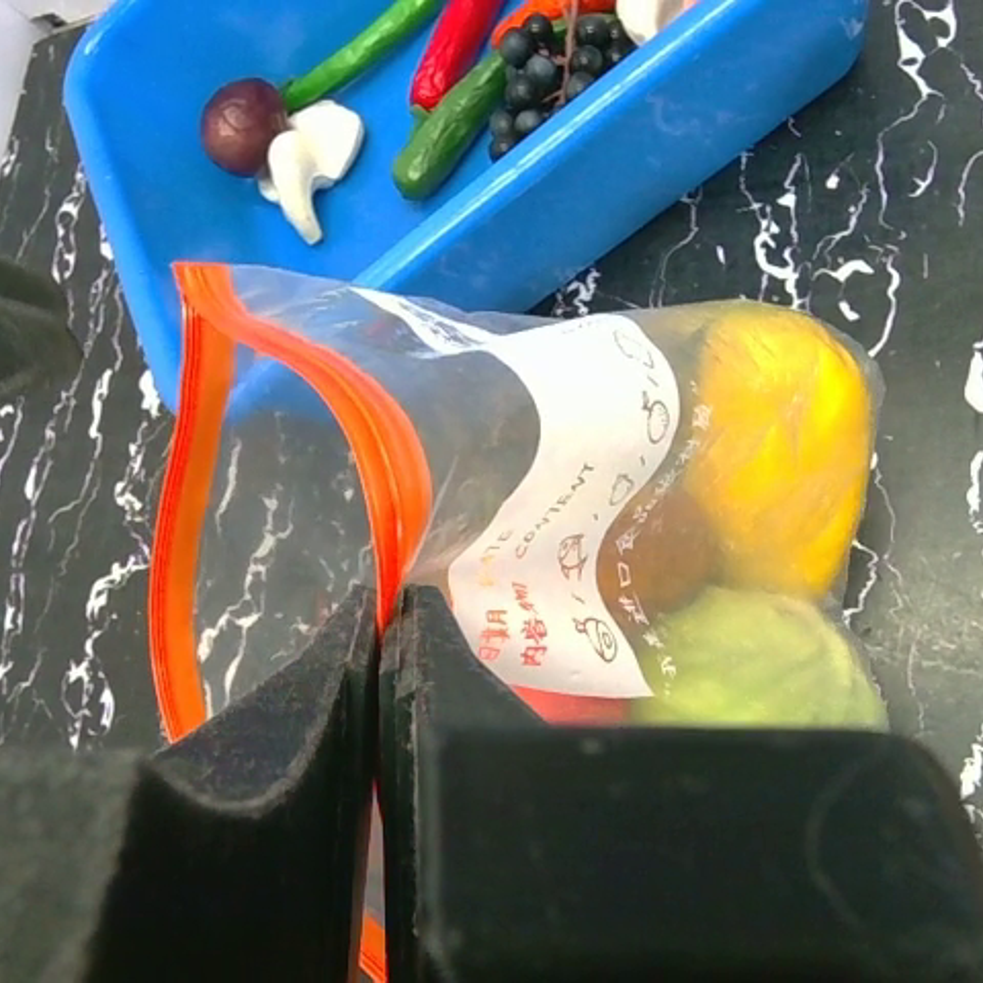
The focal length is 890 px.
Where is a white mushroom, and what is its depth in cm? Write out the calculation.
Pixel: (316, 148)
Edges: (268, 150), (338, 180)
Size in the image = sqrt((338 - 268)**2 + (180 - 150)**2) = 76 px
True size ~ 4.6 cm
Distance = focal length * true size / size in the image = 890 * 4.6 / 76 = 53.9 cm
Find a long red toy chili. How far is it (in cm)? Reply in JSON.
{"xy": [461, 50], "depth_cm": 52.4}
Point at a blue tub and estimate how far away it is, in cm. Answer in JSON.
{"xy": [480, 246], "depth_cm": 39.0}
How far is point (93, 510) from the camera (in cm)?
62.0
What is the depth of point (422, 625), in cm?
12.4
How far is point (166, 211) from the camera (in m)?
0.514
